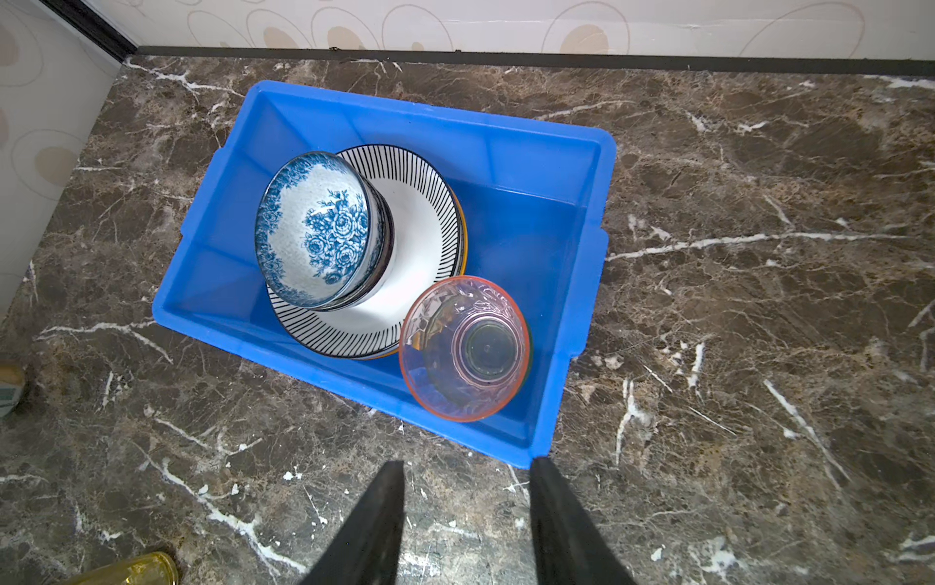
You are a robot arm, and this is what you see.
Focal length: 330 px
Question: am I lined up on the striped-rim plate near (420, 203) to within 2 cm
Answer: No

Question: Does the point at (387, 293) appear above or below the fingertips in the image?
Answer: Above

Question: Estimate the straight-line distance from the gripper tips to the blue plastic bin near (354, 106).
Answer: 31.9 cm

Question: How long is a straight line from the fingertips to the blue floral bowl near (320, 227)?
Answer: 27.7 cm

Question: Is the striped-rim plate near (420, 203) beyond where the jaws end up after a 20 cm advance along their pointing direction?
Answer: Yes

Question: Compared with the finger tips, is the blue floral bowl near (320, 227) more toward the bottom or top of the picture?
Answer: Top

